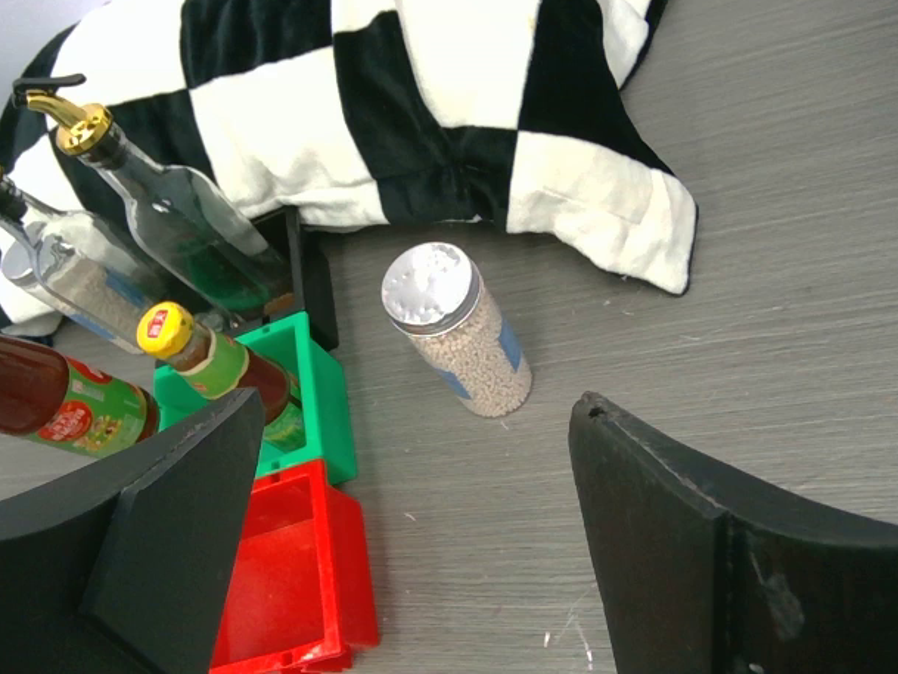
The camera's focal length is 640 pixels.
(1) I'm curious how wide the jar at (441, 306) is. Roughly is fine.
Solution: Approximately 6 centimeters.
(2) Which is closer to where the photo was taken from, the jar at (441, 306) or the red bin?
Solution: The jar sits closer.
